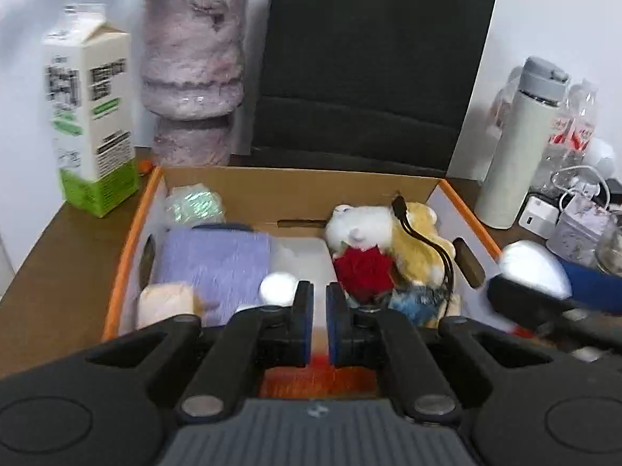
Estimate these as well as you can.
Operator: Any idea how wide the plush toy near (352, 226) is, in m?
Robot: 0.045 m
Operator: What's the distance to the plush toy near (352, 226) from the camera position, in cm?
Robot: 39.0 cm
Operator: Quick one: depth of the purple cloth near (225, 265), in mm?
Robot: 308 mm
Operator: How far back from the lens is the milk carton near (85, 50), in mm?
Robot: 300 mm
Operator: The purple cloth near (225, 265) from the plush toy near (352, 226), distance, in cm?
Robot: 13.7 cm
